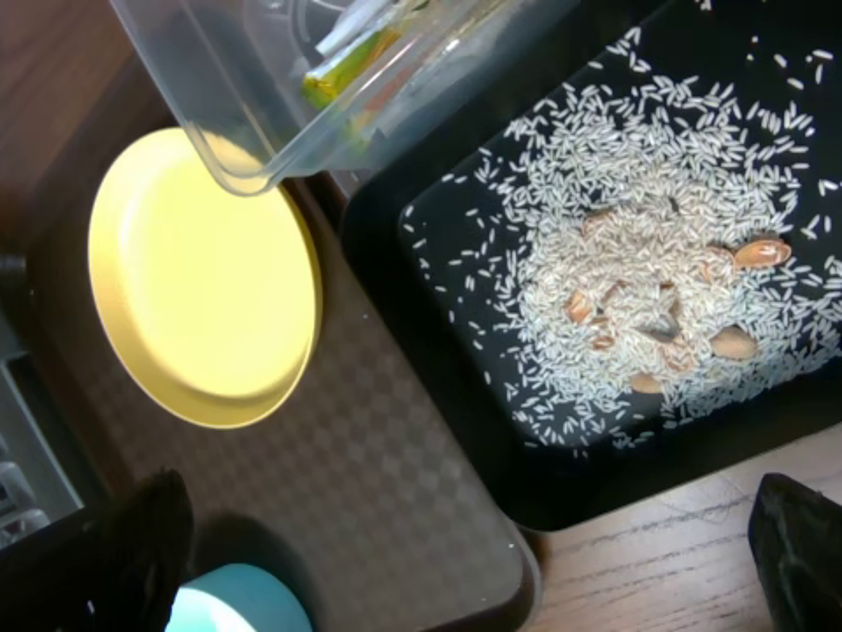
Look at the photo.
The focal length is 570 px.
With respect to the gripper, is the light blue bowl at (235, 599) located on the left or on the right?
left
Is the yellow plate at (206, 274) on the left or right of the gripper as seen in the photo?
left
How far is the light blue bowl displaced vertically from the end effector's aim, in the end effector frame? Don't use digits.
down twenty-five centimetres
